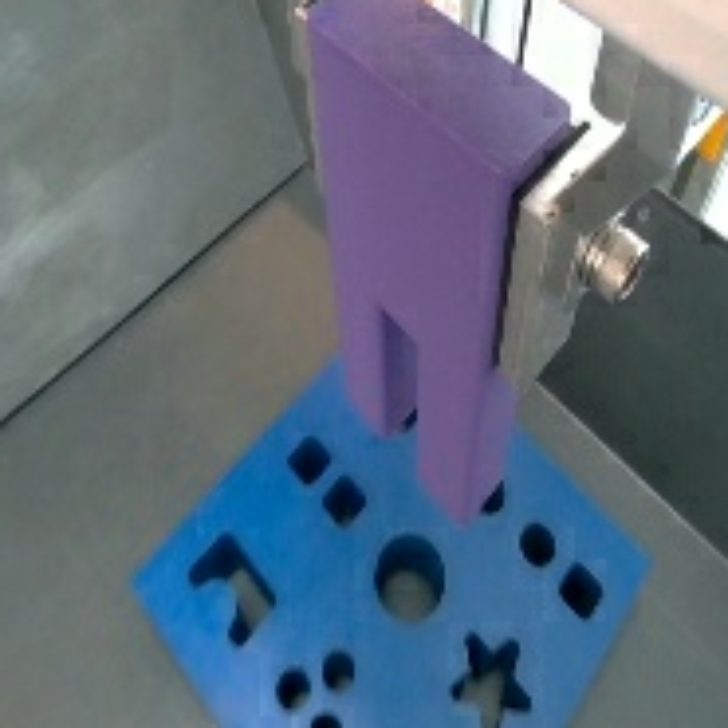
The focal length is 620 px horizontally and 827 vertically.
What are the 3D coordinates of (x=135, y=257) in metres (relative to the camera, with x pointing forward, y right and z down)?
(0.525, -0.190, -0.067)

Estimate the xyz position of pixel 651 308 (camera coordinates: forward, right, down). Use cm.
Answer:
(40.4, 19.5, -2.8)

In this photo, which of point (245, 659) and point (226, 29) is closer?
point (245, 659)

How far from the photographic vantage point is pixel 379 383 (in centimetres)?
17.6

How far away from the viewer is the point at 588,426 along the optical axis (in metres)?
0.472

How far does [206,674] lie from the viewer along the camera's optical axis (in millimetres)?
352

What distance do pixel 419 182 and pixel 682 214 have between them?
1.044 ft

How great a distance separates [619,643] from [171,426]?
1.133 feet

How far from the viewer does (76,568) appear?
43.3 cm

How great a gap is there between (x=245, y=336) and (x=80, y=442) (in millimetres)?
137

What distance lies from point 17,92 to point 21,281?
0.356ft

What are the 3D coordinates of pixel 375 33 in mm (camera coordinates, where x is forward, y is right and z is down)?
(119, 2, -48)

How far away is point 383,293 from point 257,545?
264mm

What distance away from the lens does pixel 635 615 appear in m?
0.408

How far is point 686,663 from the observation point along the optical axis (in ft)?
1.291

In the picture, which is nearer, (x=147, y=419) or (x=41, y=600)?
(x=41, y=600)

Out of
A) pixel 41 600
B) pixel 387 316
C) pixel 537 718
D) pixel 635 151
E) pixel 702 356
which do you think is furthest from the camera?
pixel 41 600

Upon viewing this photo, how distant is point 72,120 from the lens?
503mm

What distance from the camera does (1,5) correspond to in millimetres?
481

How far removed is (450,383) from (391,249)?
28 mm

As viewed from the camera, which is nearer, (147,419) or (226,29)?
(147,419)

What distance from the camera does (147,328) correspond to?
0.521 m

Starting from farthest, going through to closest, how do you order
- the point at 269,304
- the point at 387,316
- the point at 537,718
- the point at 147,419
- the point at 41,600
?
the point at 269,304, the point at 147,419, the point at 41,600, the point at 537,718, the point at 387,316
